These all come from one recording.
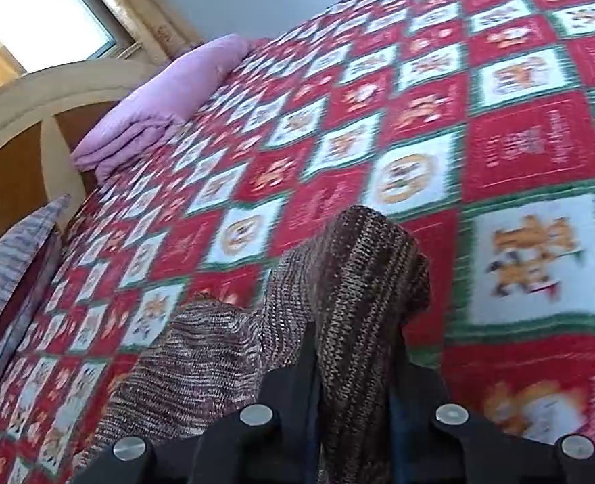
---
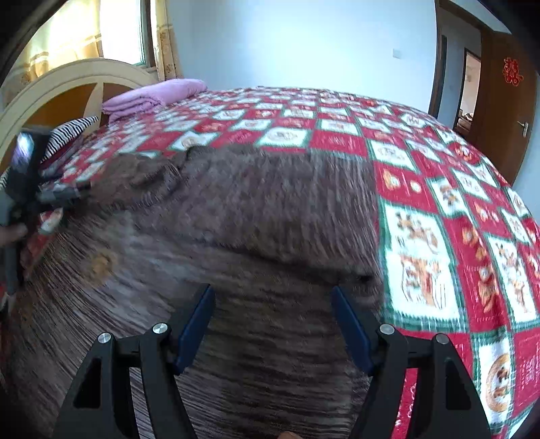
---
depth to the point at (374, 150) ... 29.7 centimetres.
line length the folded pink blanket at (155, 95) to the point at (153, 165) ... 80.8 centimetres.
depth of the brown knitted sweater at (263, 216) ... 18.1 centimetres.
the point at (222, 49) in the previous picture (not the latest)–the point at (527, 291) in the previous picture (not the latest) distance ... 124.7 centimetres.
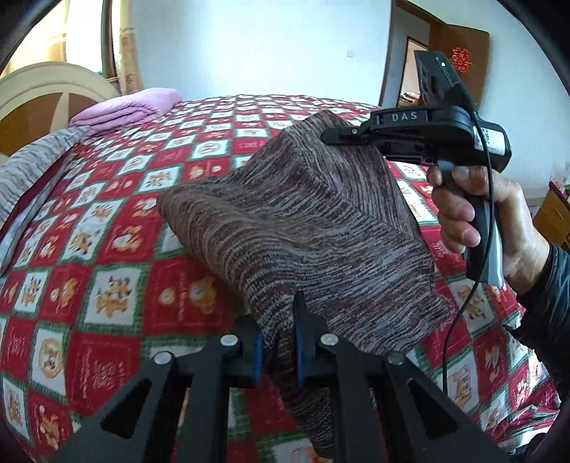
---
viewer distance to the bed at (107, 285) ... 19.5 centimetres.
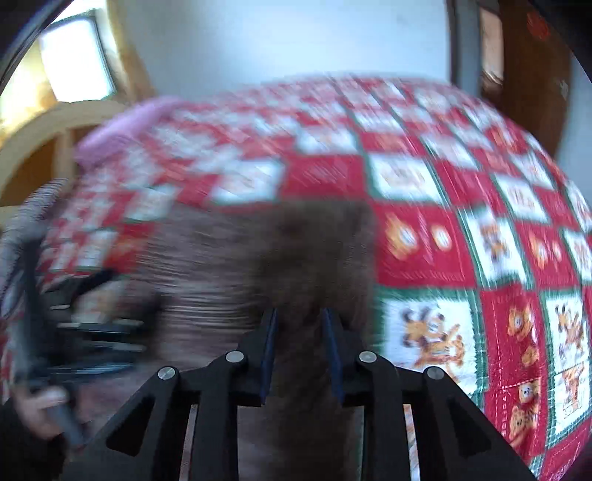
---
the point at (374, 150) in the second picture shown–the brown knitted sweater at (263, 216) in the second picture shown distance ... 24.6 centimetres.
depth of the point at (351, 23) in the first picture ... 76.6 centimetres.
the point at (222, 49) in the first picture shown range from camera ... 119.6 centimetres.
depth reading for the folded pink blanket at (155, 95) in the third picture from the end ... 73.3 centimetres.
